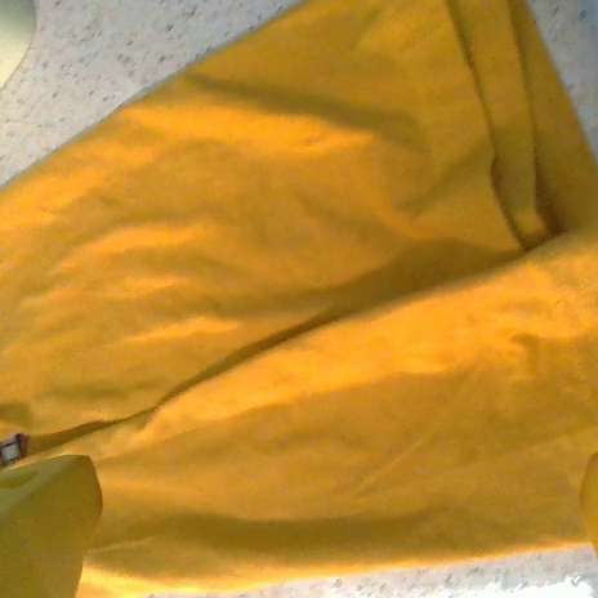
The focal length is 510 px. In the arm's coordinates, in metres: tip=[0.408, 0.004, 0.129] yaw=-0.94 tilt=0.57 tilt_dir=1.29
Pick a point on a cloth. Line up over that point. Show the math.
Cloth: pixel (303, 302)
Where the gripper would land: (442, 375)
Offset right in the picture ≈ -0.057 m
Offset up in the picture ≈ 0.029 m
Picture right, in the arm's axes = (cos(yaw), sin(yaw)) = (cos(-0.94), sin(-0.94)) = (0.590, -0.808)
Picture up, in the arm's axes = (-sin(yaw), cos(yaw)) = (0.808, 0.590)
Move = offset right × picture right + offset up × picture up = -0.057 × (0.590, -0.808) + 0.029 × (0.808, 0.590) = (-0.010, 0.063) m
Goal = tip + move = (0.408, 0.004) + (-0.010, 0.063) = (0.398, 0.067) m
Distance to move = √((-0.010)² + 0.063²) = 0.064 m
Lined up already (within 0.02 m)? 0.064 ≥ 0.02, so no
